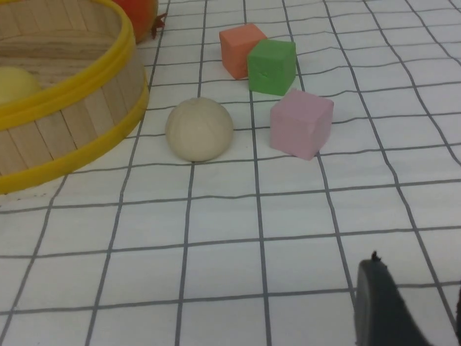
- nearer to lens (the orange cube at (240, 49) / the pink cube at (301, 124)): The pink cube.
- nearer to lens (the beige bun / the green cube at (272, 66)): The beige bun.
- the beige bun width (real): 5 centimeters.
